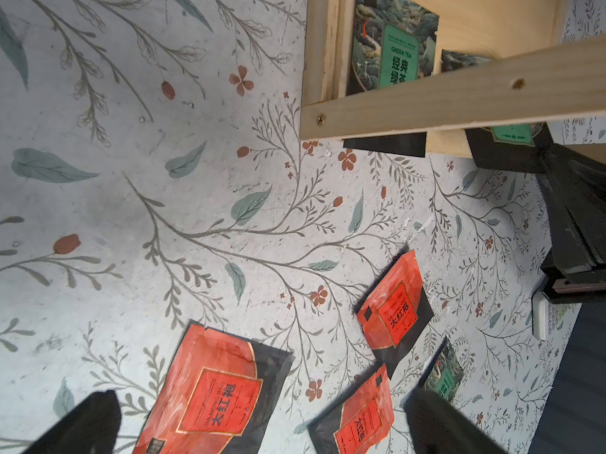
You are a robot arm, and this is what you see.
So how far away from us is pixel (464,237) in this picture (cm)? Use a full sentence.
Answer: From the viewpoint of this photo, pixel (464,237) is 34.6 cm away.
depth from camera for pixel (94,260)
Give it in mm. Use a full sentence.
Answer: Pixel (94,260) lies at roughly 136 mm from the camera.
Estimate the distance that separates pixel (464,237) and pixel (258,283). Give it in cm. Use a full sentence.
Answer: The 3D distance between pixel (464,237) and pixel (258,283) comes to 24.4 cm.
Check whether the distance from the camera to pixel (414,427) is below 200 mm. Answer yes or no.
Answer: yes
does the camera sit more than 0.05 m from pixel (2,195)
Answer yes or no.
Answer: yes
